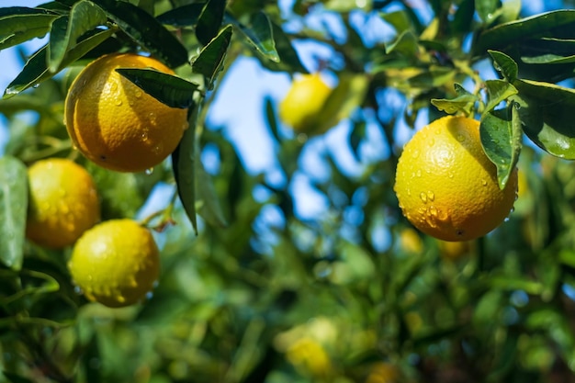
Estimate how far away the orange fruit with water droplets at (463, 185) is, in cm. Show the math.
Endpoints: (455, 115), (455, 241)
Physical size ≈ 7.4 cm
Apparent size = 241 - 115 = 126 px
Focal length ≈ 1410 px
Depth = focal length × physical size / apparent size = 1410 × 7.4 / 126 = 82.8 cm
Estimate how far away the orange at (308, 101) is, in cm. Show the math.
Endpoints: (319, 74), (288, 125)
Physical size ≈ 5.4 cm
Apparent size = √((319 - 288)² + (125 - 74)²) = 60 px
Depth = focal length × physical size / apparent size = 1410 × 5.4 / 60 = 126.9 cm
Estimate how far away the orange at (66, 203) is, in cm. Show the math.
Endpoints: (61, 158), (61, 247)
Physical size ≈ 6.1 cm
Apparent size = 247 - 158 = 89 px
Depth = focal length × physical size / apparent size = 1410 × 6.1 / 89 = 96.6 cm
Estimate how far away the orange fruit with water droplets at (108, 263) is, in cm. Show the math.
Endpoints: (68, 263), (159, 263)
Physical size ≈ 6.0 cm
Apparent size = 159 - 68 = 91 px
Depth = focal length × physical size / apparent size = 1410 × 6.0 / 91 = 93.0 cm
